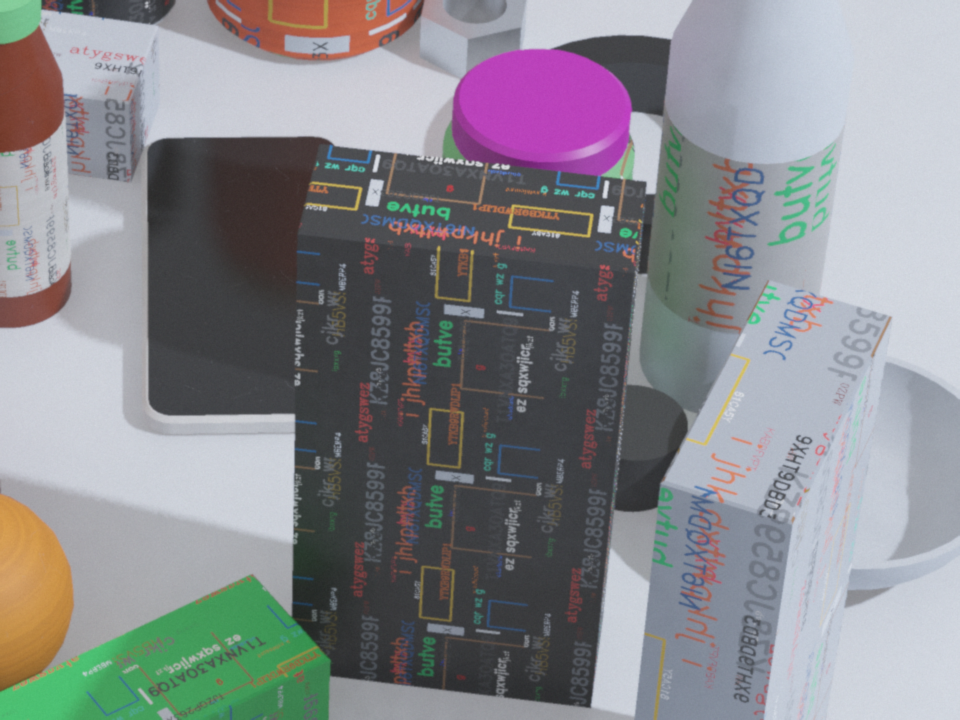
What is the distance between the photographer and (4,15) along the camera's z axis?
119.1 centimetres

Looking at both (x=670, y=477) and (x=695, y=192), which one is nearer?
(x=670, y=477)

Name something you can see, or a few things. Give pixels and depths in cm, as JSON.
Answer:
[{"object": "nut", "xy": [470, 31], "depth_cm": 137.9}]

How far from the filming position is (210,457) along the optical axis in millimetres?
1233

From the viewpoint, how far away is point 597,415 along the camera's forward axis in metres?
1.07

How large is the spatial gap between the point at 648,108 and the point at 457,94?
21.5 centimetres

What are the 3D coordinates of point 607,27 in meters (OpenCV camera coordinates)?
(0.050, -0.130, 1.418)

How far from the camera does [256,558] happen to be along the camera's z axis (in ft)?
3.94

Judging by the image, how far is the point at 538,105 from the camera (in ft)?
3.85

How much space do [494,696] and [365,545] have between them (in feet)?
0.25

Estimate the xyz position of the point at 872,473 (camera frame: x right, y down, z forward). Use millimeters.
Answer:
(134, 39, 1236)

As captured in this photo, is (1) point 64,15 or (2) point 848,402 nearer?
(2) point 848,402

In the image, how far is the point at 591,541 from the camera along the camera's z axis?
1106 millimetres

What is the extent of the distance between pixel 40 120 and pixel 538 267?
9.99 inches

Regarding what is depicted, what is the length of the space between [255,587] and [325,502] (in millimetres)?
48

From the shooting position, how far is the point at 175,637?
44.18 inches

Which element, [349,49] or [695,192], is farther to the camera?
[349,49]

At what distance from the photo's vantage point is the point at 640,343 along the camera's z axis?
4.189ft
